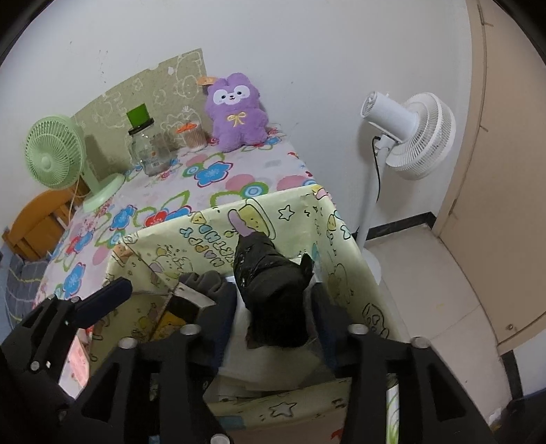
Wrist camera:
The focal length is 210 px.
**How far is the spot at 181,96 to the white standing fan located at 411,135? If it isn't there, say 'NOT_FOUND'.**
About 64.3 centimeters.

